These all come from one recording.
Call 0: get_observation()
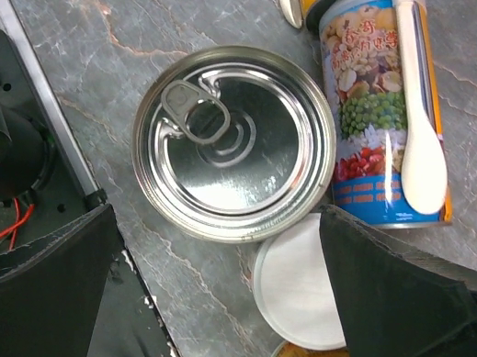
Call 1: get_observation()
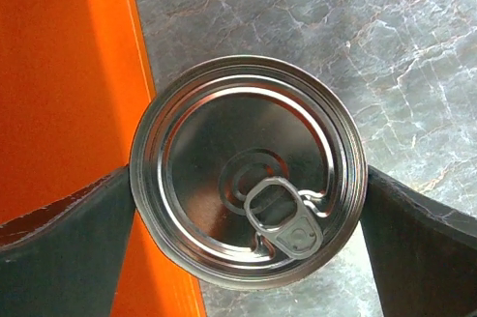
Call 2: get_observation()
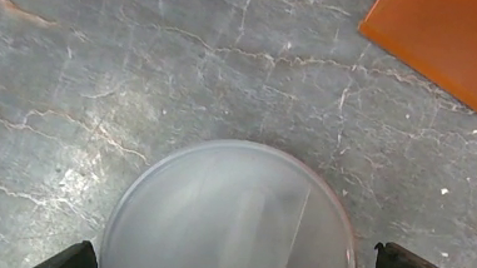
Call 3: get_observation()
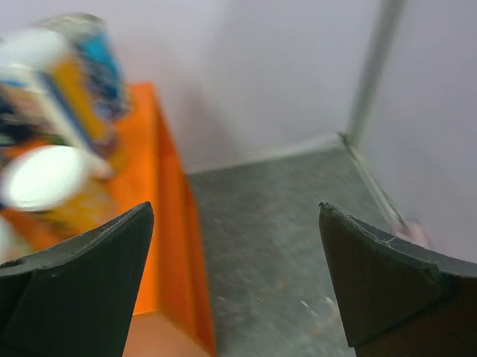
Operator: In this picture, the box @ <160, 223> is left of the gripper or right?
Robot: left
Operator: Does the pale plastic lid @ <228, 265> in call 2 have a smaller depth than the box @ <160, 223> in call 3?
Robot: yes
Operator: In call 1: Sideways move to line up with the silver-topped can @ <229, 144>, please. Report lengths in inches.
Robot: left 0.2 inches
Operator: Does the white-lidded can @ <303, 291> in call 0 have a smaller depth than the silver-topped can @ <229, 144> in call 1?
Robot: no
